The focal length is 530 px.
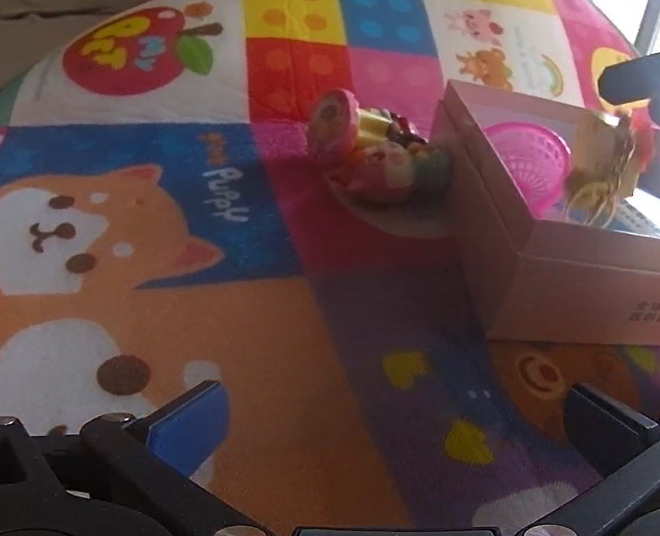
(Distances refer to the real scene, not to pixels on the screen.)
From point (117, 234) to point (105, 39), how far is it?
0.809ft

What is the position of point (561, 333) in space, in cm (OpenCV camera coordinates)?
(11.4, 3.3, 24.3)

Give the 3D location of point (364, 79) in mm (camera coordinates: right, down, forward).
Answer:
(29, -175, 468)

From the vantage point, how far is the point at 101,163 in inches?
13.25

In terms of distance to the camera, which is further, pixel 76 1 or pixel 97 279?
pixel 76 1

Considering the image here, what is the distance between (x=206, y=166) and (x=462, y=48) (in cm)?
32.7

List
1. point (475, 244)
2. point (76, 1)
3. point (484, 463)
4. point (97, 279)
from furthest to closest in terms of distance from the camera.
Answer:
point (76, 1), point (475, 244), point (97, 279), point (484, 463)

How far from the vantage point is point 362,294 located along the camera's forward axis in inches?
10.39

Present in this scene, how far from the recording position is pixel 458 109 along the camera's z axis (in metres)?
0.32

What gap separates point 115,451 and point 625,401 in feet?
0.75

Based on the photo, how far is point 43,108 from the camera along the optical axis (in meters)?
0.36

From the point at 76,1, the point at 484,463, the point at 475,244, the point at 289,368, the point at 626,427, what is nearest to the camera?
the point at 626,427

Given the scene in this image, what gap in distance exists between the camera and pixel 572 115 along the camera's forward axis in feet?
1.22

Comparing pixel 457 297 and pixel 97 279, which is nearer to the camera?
pixel 97 279

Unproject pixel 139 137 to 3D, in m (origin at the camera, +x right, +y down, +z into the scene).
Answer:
(-0.144, -0.096, 0.369)

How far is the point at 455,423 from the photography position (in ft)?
0.67

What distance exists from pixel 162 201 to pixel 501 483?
0.24 metres

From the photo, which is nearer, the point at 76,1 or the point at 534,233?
the point at 534,233

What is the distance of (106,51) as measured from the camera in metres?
0.40

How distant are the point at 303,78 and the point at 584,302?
0.32m

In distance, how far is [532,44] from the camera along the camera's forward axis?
0.55 metres

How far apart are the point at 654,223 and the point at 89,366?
1.022ft

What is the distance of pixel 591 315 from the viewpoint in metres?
0.23
